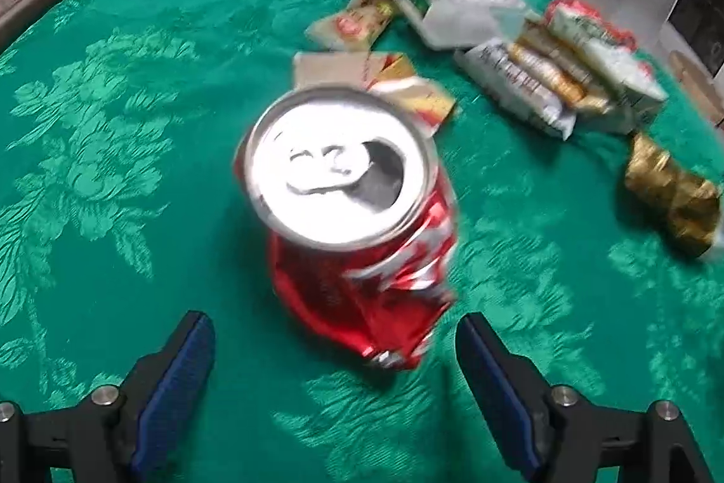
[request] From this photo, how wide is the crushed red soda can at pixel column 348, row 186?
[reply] I'd say 0.063 m.
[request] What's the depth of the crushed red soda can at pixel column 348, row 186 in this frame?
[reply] Depth: 0.106 m.
